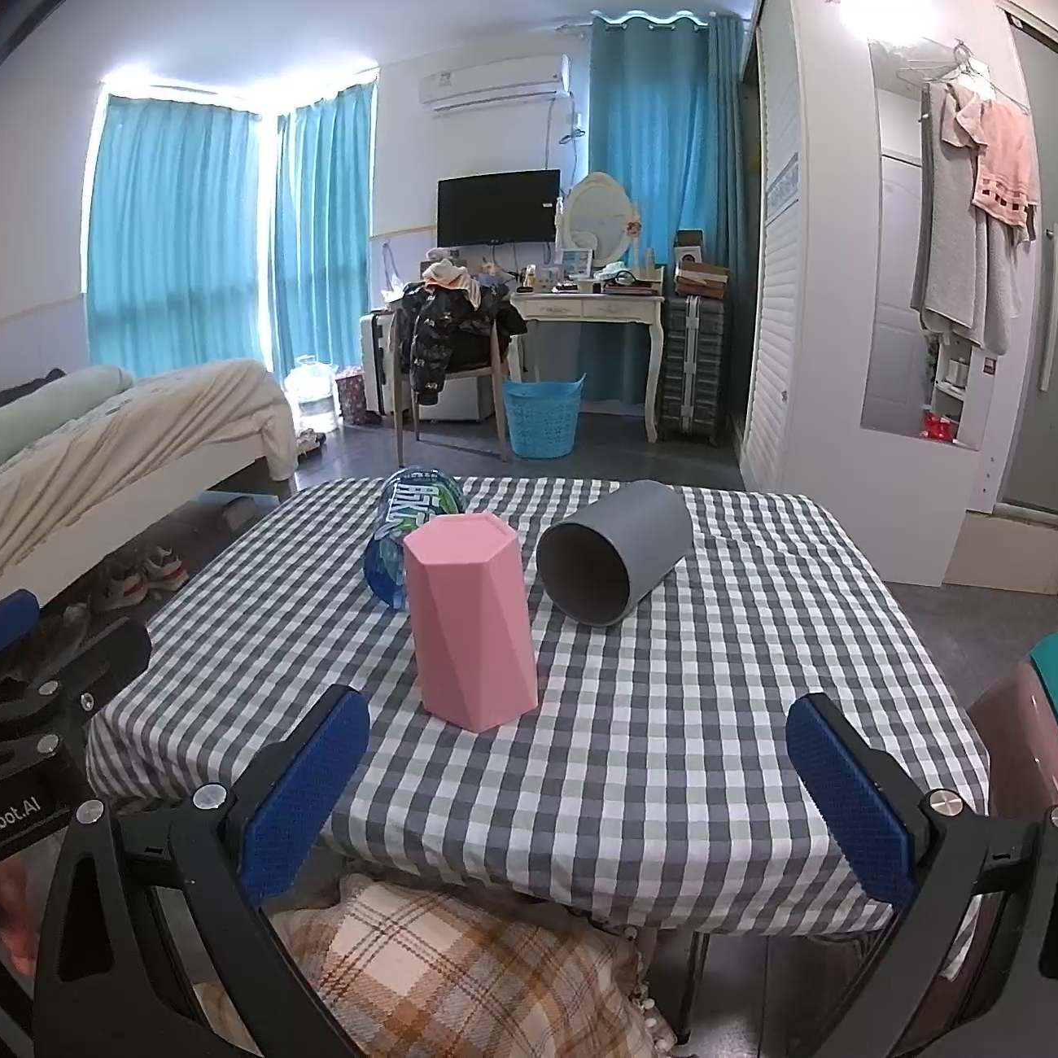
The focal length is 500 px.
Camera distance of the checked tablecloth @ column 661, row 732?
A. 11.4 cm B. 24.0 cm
B
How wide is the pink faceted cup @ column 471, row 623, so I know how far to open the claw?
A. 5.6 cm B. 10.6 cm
A
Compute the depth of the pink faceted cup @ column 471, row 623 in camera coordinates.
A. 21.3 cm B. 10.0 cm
A
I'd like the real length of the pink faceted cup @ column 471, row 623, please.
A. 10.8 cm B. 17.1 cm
A
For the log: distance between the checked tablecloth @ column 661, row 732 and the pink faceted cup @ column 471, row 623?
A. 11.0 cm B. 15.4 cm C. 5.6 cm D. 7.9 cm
A
